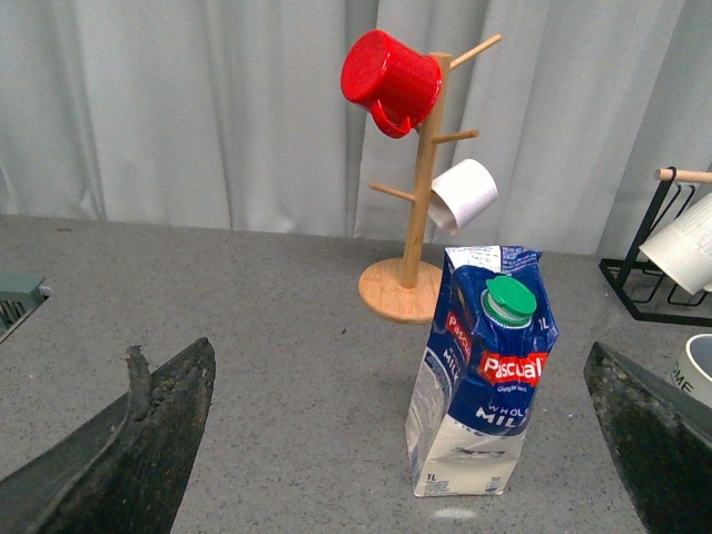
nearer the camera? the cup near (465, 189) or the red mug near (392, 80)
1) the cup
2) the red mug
2

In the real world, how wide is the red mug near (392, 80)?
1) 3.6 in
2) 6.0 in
1

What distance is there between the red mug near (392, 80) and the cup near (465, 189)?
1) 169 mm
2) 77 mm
1

